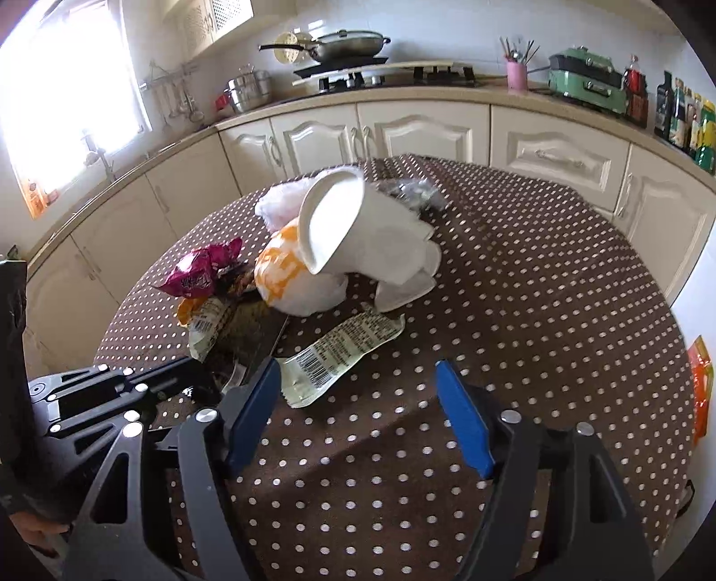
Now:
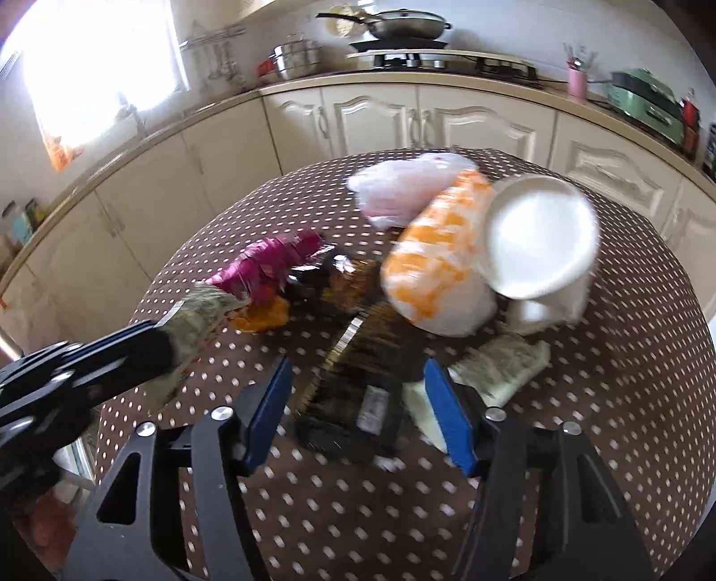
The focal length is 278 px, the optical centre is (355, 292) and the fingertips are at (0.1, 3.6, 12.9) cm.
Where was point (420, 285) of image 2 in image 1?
[270, 273]
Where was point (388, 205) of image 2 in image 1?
[282, 221]
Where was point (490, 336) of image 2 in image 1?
[352, 315]
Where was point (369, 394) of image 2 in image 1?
[234, 370]
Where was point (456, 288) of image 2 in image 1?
[301, 276]
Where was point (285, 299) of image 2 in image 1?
[217, 297]
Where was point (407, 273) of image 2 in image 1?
[263, 263]
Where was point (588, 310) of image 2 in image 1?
[467, 282]
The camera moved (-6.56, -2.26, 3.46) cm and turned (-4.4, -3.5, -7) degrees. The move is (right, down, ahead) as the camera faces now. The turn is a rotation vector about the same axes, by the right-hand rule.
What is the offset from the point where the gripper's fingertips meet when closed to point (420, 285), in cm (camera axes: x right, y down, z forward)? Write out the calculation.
Same point in image 1: (270, 273)
Lens distortion: small
With the camera's turn undone = (270, 273) rotated by (4.4, 3.5, 7) degrees = (292, 243)
Disparity in x = 292 − 420 = -128 px
Pixels from centre = 292 − 355 = -63 px
Depth = (focal length × move right − pixels from centre × move ahead) ÷ disparity = (278 × (-6.56) − (-63) × 3.46) ÷ (-128) = (-1823.68 − (-217.98)) ÷ (-128) = -1605.7 ÷ (-128) = 12.5 cm
Right of the camera = (x − centre x) × depth ÷ focal length = (420 − 355) × 12.5 ÷ 278 = 2.9 cm
Down from the camera = (y − centre y) × depth ÷ focal length = (285 − 292) × 12.5 ÷ 278 = -0.3 cm
From the fingertips = (right, down, depth) − fingertips = (2.9, -0.3, 12.5) − (0.1, 3.6, 12.9) = (2.8, -3.9, -0.4) cm
Would the fingertips close on that exact spot? no
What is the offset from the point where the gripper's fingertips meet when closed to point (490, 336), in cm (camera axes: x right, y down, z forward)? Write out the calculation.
Same point in image 1: (352, 315)
Lens distortion: too large to triangulate
Depth ≈ 13.9 cm
Right of the camera ≈ 7.4 cm
Down from the camera ≈ 2.4 cm
From the fingertips = (right, down, depth) − fingertips = (7.4, 2.4, 13.9) − (0.1, 3.6, 12.9) = (7.3, -1.2, 1.0) cm
Would the fingertips close on that exact spot? no
